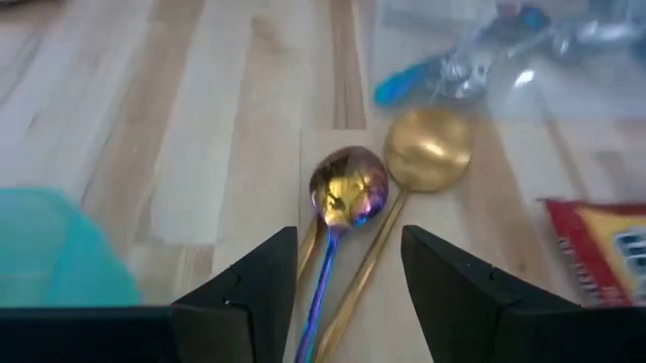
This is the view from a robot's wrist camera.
[request] In this image, is the iridescent spoon near (348, 182) less than 16 cm from the tips of the fingers? Yes or no?
[reply] yes
[request] What 3D move, in the hand's own frame, puts the fingertips on the gold spoon near (429, 137)?
[reply] Move 4.8 cm right, 1.8 cm up and 8.5 cm forward.
